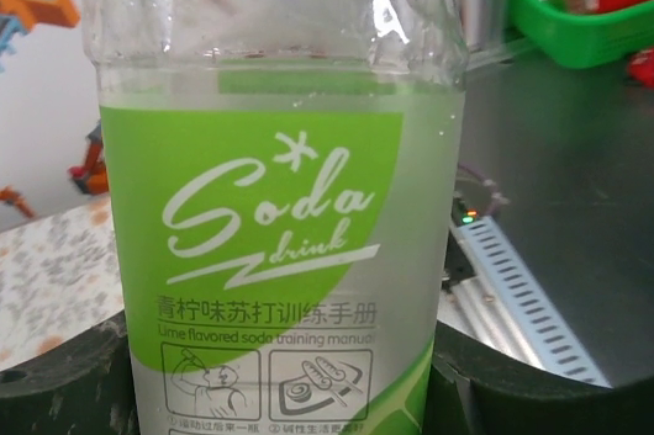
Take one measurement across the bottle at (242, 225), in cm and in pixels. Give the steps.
Physical size ≈ 5.2 cm
Edge pixels: (115, 225), (446, 225)
Apparent size = 446 - 115 = 331 px
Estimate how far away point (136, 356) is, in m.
0.083
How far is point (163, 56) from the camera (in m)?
0.066
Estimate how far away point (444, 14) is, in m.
0.069
